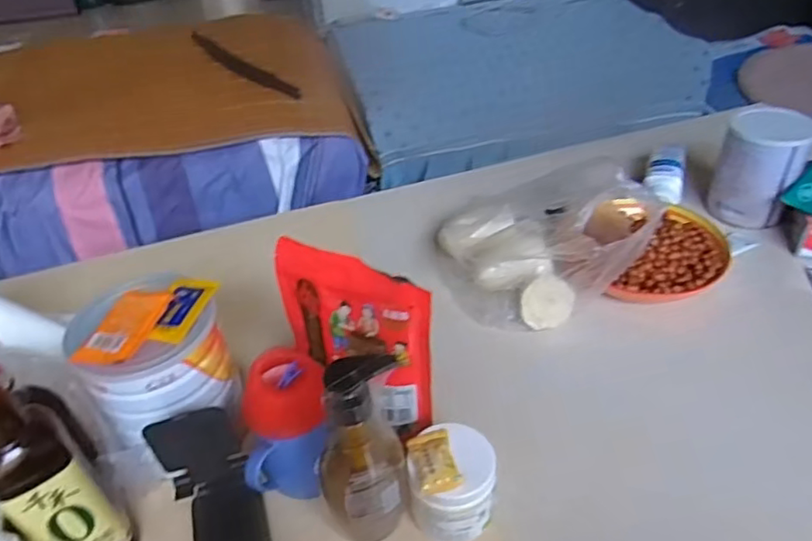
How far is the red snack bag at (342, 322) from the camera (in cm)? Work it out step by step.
Endpoints: (275, 243), (431, 379)
Physical size ≈ 18.3 cm
Size in pixels = √((431 - 275)² + (379 - 243)²) = 207 px
Focal length ≈ 610 px
Depth = focal length · physical size / size in pixels = 610 · 18.3 / 207 = 53.9 cm
